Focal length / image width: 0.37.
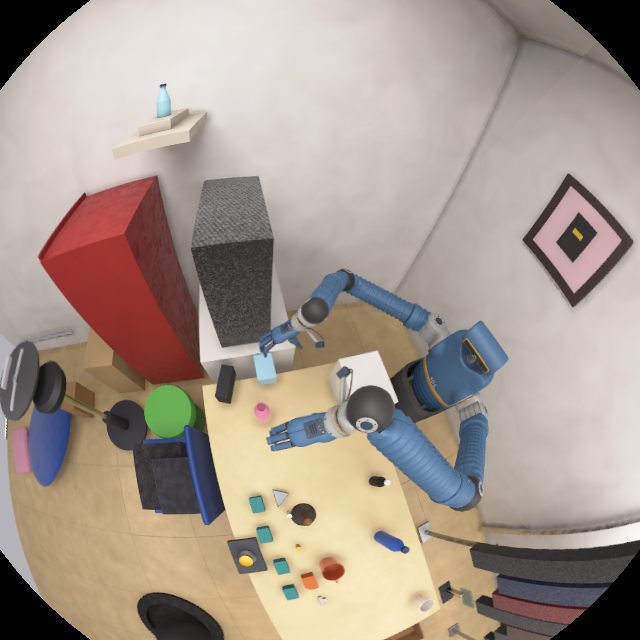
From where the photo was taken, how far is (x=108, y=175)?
73.2 centimetres

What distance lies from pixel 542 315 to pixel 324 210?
159.7cm

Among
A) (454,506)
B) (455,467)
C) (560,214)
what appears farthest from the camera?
(560,214)

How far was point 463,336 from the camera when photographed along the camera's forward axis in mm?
803

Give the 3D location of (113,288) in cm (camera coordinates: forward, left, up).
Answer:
(77.2, 92.4, 14.1)

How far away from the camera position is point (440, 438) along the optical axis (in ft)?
6.014

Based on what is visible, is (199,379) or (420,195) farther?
(199,379)

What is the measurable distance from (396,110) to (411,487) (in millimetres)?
2696

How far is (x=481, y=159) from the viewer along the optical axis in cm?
116.8

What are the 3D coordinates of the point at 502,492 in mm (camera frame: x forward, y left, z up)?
(1210, -1562, -1477)

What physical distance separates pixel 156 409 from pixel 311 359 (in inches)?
52.69

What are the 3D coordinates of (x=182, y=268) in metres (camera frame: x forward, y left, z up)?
(1.479, 0.986, 0.369)

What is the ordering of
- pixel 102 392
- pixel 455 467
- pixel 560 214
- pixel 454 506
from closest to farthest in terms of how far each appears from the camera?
pixel 454 506, pixel 455 467, pixel 560 214, pixel 102 392

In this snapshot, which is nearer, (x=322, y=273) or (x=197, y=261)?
(x=197, y=261)

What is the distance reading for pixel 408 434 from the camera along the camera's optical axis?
0.363 meters

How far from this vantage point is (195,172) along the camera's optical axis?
0.972m

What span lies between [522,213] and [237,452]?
2108mm

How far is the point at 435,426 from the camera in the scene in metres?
1.897

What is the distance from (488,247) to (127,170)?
231.9 cm

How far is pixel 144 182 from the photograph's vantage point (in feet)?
2.735

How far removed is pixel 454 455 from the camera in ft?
5.727

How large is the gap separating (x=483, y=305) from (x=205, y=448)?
2.015 meters

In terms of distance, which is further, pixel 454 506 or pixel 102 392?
pixel 102 392
